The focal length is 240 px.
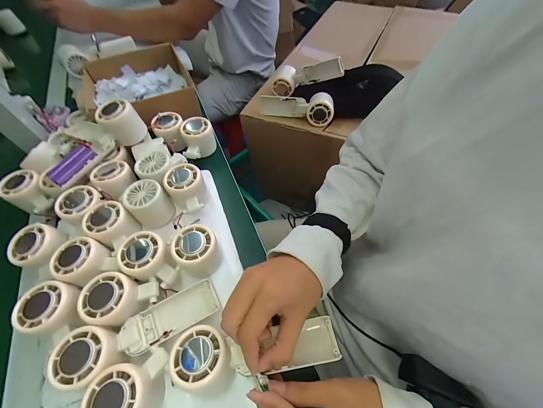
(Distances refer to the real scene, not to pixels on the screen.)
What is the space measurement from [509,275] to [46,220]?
0.559 metres

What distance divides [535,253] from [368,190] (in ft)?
0.665

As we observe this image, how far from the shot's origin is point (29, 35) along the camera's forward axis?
0.784 meters

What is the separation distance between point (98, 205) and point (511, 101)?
0.442 metres

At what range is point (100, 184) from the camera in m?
0.359

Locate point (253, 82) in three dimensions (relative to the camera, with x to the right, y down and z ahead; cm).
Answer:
(-6.7, -45.3, 91.3)

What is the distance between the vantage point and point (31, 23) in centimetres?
73.3

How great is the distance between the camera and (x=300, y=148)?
1.903 ft

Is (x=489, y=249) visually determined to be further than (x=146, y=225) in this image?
No

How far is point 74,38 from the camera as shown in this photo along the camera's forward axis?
2.144ft

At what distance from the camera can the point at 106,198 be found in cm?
34.7

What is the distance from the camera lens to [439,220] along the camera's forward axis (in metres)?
0.217

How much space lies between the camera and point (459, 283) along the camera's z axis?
186mm

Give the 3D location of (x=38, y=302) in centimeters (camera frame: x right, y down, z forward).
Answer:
(-25.7, 10.9, 27.0)

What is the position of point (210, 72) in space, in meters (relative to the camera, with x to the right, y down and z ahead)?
(-0.228, -0.488, 0.907)

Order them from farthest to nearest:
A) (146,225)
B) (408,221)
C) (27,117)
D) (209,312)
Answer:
(27,117) → (146,225) → (209,312) → (408,221)

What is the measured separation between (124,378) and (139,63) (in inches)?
24.30

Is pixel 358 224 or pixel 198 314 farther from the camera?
pixel 358 224

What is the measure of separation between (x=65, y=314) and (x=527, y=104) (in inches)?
17.83

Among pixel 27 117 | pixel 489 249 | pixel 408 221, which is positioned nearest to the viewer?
pixel 489 249

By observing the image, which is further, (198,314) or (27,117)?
(27,117)

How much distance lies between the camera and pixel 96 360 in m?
0.243

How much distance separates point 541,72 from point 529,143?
4.7 centimetres
